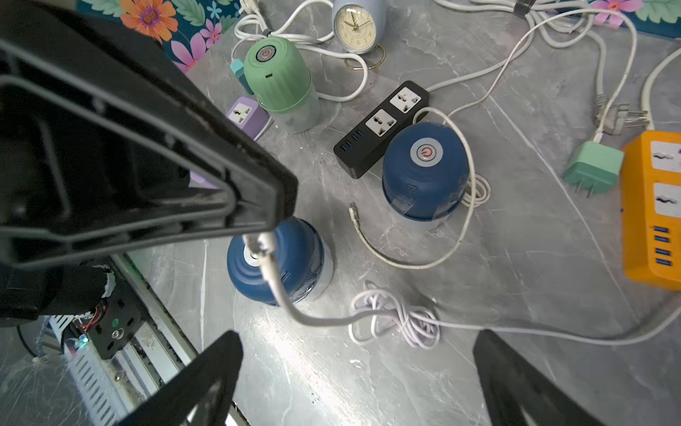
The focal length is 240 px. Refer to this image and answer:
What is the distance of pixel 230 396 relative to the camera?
8.8 cm

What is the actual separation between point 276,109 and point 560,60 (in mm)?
431

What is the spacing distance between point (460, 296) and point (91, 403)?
19.49 inches

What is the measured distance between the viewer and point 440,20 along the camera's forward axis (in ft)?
1.430

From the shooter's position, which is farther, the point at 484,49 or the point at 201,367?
the point at 484,49

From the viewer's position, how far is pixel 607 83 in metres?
0.330

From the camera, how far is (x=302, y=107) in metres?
0.360

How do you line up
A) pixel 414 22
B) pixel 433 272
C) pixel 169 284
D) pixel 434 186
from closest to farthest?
pixel 434 186
pixel 433 272
pixel 169 284
pixel 414 22

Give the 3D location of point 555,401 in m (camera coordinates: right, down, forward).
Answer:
(0.054, 0.048, 0.063)

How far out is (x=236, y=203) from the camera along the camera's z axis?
7.1 cm

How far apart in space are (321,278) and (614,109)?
413 millimetres

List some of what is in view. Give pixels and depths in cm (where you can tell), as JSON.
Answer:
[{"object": "pale lilac charging cable", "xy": [394, 317]}, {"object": "small side port", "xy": [413, 187], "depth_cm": 21.5}]

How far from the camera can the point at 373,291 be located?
0.297 meters

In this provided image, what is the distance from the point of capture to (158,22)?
516 mm

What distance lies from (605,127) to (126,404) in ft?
2.276

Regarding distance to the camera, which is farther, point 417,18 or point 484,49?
point 417,18

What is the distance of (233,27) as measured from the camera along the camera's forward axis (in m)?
0.560

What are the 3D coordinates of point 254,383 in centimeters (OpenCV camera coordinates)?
(-11.7, 19.9, 28.8)
